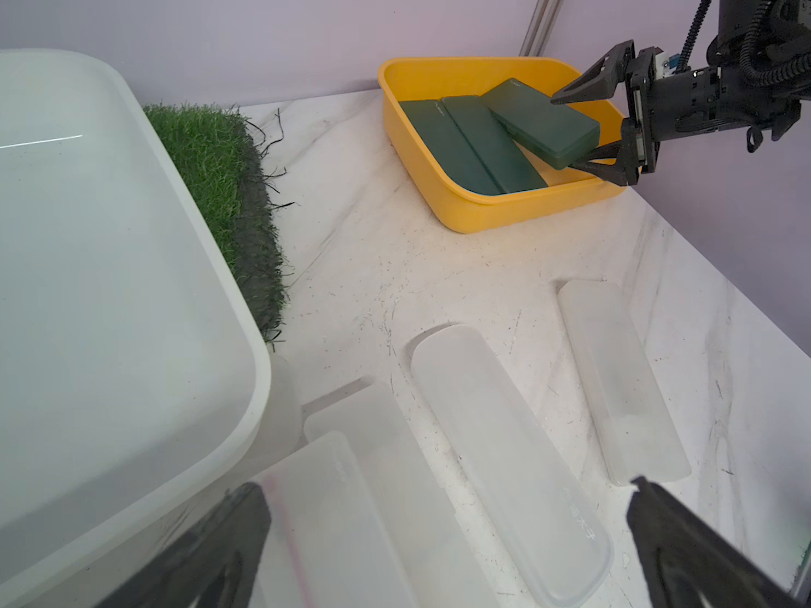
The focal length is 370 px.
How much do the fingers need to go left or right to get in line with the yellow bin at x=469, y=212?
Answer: 0.6 inches to the right
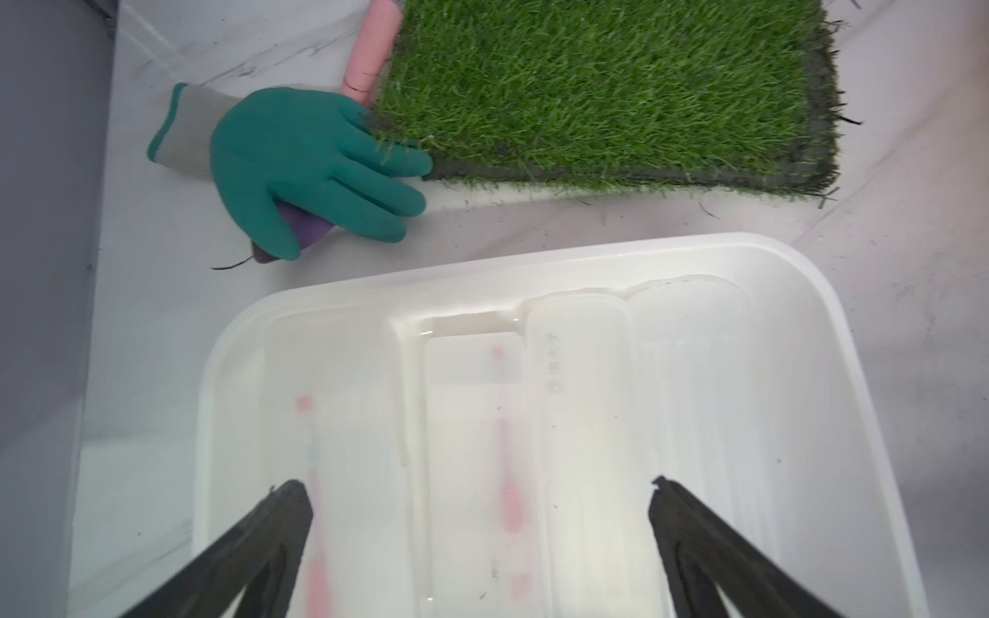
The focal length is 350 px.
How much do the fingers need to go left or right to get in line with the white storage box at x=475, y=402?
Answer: 0.3 inches to the left
